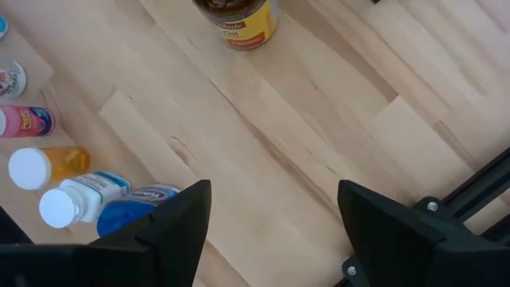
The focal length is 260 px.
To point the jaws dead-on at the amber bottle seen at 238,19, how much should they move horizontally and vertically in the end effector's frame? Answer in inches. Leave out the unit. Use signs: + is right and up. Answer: [-0.9, 3.0]
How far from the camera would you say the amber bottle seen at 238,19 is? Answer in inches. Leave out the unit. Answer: 8.2
